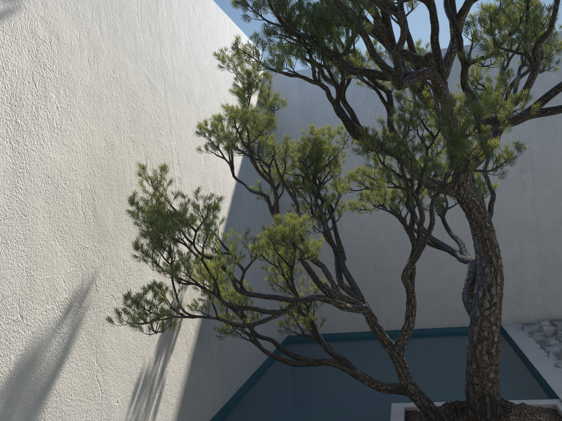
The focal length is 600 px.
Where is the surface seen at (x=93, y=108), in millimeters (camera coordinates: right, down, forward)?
(-848, -459, 2715)

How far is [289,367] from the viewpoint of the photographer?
16.8 ft

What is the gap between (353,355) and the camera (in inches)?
210

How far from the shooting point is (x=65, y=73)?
251 centimetres

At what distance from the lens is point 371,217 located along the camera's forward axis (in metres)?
6.10

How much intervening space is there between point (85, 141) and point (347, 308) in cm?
149

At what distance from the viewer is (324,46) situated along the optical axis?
2.51 metres

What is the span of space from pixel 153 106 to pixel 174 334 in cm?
130

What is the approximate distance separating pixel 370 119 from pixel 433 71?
3494mm

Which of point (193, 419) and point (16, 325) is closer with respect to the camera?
point (16, 325)

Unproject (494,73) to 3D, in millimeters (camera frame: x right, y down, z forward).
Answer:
(2061, -1316, 5850)

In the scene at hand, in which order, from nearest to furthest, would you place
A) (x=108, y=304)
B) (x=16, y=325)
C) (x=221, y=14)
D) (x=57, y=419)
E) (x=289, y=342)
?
1. (x=16, y=325)
2. (x=57, y=419)
3. (x=108, y=304)
4. (x=221, y=14)
5. (x=289, y=342)

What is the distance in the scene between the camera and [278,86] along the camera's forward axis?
6287 mm

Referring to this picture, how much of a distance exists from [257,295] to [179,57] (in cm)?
186

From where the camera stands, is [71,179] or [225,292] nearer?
[71,179]

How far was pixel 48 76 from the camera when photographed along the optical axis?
2388mm

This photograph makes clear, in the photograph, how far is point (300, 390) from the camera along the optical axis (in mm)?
4401

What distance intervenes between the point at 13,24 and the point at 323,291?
1.76 m

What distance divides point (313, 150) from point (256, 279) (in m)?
1.81

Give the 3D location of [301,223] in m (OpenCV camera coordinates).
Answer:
(0.09, 0.06, 2.62)

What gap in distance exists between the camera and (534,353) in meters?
4.66

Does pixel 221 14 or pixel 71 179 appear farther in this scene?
pixel 221 14

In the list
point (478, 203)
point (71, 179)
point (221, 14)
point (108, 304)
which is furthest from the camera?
point (221, 14)
